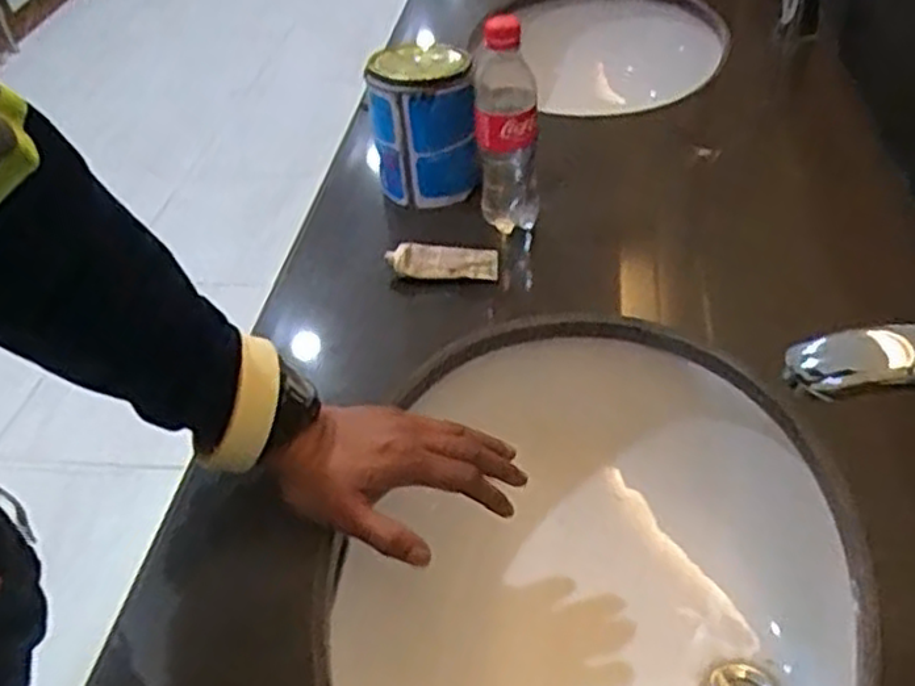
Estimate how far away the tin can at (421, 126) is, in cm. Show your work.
Edges: (414, 42), (428, 209)
True span: about 16.5 cm
Span in pixels = sqrt((428 - 414)^2 + (209 - 42)^2) = 168 px
Focal length: about 870 px
Depth = focal length * true span / span in pixels = 870 * 16.5 / 168 = 85.4 cm
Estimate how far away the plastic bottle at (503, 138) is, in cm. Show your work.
Edges: (502, 13), (509, 234)
True span: about 19.8 cm
Span in pixels = sqrt((509 - 502)^2 + (234 - 13)^2) = 221 px
Depth = focal length * true span / span in pixels = 870 * 19.8 / 221 = 77.9 cm
